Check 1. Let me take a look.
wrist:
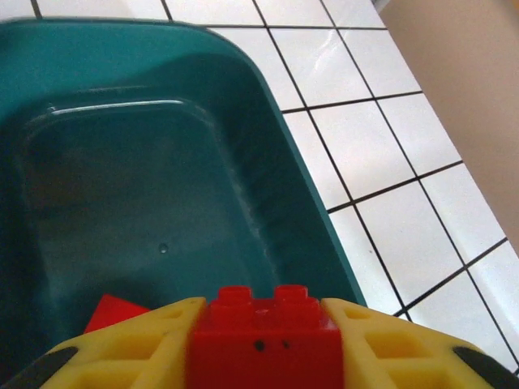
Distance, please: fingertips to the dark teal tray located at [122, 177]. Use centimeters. ~15.5 cm
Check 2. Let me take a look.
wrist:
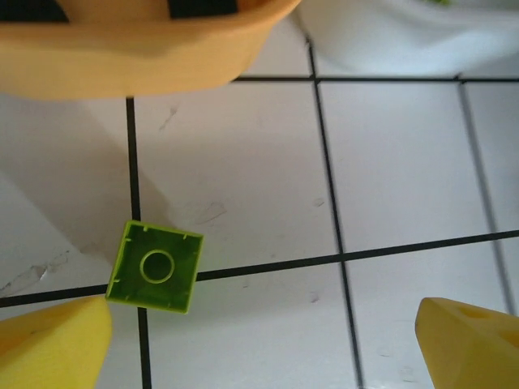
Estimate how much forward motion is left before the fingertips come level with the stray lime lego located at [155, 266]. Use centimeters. ~3.7 cm
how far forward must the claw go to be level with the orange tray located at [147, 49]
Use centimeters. ~4.5 cm
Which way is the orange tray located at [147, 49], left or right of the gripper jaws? left
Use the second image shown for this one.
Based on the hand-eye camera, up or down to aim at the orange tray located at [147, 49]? up
